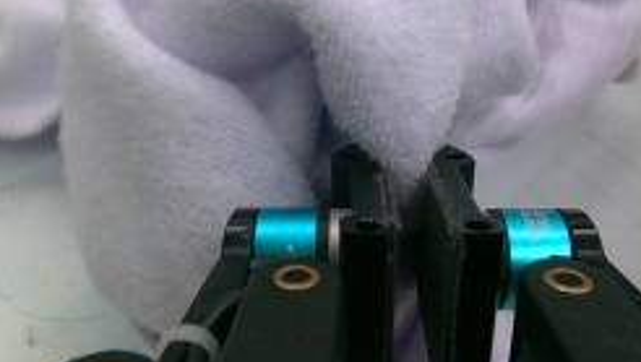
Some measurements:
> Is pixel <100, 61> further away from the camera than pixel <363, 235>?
yes
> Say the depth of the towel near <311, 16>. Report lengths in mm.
96
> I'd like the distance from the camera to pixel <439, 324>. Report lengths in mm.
86
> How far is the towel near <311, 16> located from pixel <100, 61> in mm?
39
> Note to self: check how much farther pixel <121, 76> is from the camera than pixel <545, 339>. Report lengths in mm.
36
